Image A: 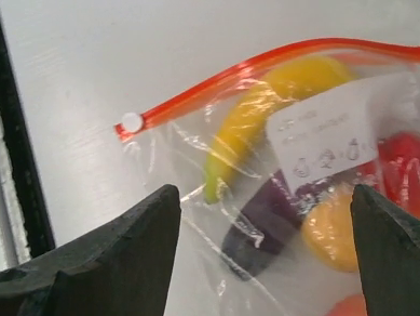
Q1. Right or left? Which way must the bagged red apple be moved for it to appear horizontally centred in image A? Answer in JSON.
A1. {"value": "left"}

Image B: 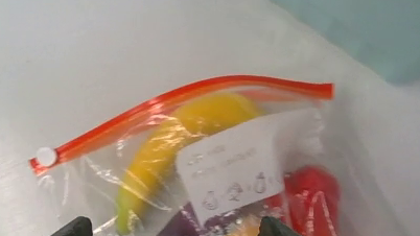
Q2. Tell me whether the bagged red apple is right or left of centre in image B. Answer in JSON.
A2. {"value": "right"}

